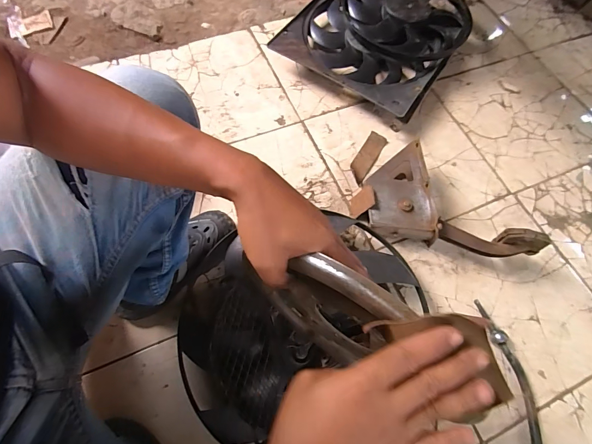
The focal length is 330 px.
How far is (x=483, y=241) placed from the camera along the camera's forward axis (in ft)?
2.247

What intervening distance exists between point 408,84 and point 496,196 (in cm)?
36.5

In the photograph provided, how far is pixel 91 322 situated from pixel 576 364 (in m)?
0.849

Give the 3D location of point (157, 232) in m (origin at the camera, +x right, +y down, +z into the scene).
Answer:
(-0.177, 0.013, 0.424)

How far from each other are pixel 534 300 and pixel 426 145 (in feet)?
1.421

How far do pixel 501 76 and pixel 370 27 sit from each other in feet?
1.358

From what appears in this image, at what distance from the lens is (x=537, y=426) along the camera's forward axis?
1.996 ft

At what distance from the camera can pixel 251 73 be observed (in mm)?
939

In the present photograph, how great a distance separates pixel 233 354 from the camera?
21.31 inches

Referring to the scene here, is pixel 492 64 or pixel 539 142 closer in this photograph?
pixel 539 142

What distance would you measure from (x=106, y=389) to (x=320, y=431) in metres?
0.543

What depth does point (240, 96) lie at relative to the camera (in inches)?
35.66

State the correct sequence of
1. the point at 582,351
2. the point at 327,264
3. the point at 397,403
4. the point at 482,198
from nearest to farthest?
1. the point at 397,403
2. the point at 327,264
3. the point at 582,351
4. the point at 482,198

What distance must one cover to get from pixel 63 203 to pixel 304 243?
9.93 inches

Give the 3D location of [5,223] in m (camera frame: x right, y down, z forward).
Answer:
(-0.292, 0.002, 0.334)

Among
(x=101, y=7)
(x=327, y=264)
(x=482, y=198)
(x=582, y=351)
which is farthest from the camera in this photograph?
(x=101, y=7)

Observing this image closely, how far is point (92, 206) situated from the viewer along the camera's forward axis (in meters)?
0.346

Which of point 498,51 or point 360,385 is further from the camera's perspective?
point 498,51

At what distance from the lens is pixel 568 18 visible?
1060 mm

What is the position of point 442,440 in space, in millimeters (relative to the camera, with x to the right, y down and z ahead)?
(107, 160, 243)

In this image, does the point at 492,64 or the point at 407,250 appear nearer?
the point at 407,250

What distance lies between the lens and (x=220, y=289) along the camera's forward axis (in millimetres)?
698

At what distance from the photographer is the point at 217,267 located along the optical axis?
71.3cm
